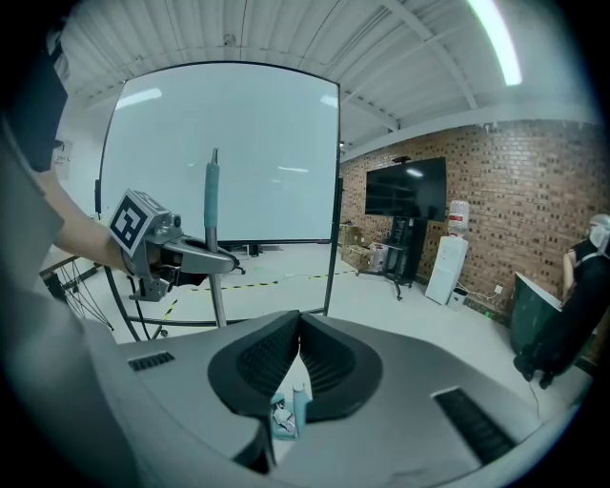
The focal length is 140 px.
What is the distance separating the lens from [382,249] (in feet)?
7.114

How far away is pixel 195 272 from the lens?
17.3 centimetres

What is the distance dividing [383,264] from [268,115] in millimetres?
2455

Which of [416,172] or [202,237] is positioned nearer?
[202,237]

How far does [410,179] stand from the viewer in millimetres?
1391

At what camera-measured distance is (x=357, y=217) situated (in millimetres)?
3255

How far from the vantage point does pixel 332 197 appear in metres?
0.663

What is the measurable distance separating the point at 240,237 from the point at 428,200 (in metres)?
1.835

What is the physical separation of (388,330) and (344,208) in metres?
3.177

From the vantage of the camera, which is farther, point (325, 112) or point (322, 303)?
point (322, 303)

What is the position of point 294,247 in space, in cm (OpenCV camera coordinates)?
(-14.3, 12.0, 363.8)

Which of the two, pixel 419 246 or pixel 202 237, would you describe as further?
pixel 419 246

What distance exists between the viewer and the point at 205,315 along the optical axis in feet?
3.632

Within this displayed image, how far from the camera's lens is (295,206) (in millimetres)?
615

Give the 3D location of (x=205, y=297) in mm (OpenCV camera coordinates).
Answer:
(-1022, 600, 1347)

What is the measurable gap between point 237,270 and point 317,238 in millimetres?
1820

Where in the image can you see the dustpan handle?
[298,410]

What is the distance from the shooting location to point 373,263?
91.01 inches
